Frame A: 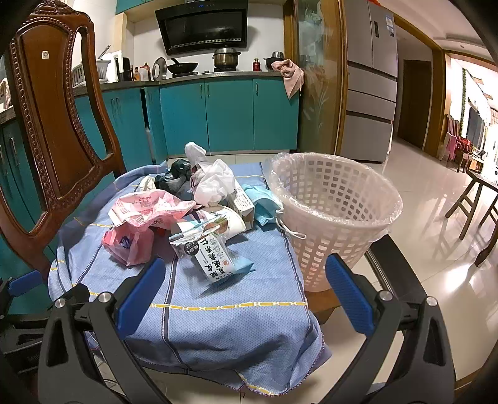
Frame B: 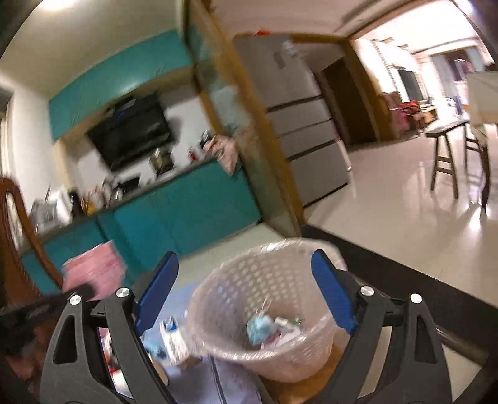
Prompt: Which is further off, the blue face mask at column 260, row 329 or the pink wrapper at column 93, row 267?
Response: the blue face mask

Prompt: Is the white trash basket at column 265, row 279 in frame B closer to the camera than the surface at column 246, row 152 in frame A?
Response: yes

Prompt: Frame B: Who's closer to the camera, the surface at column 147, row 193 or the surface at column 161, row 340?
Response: the surface at column 161, row 340

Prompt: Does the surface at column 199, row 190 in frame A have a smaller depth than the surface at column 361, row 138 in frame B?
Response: yes

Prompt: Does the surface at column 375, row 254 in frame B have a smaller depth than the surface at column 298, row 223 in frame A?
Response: no

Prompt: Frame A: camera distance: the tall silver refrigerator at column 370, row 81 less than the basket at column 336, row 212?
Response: no

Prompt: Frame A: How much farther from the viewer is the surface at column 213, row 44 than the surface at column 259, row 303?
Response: approximately 1.32 m

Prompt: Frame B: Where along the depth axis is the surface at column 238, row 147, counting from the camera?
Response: approximately 1.58 m

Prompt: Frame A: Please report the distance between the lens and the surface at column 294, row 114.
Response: approximately 1.60 m

